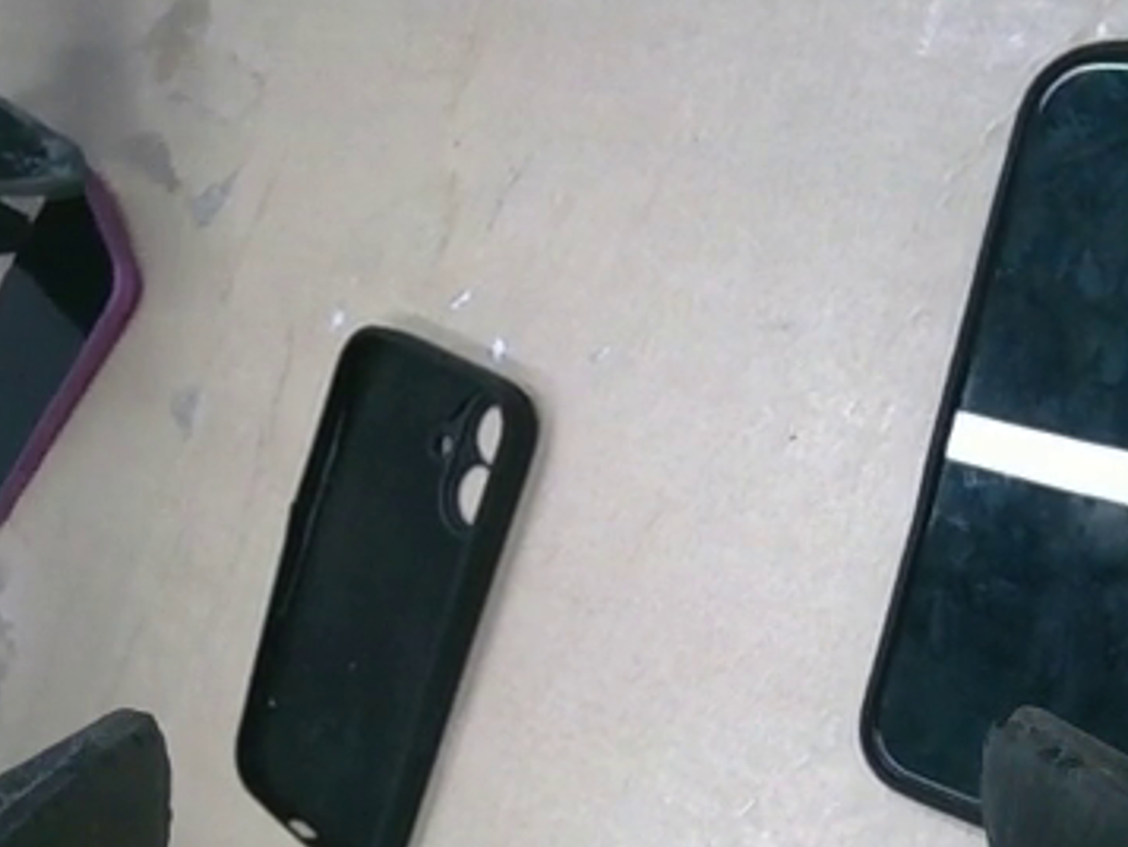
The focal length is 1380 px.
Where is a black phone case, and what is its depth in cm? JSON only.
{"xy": [383, 570], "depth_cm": 39.9}
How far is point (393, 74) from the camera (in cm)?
40.6
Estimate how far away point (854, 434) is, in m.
0.30
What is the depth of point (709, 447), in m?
0.33
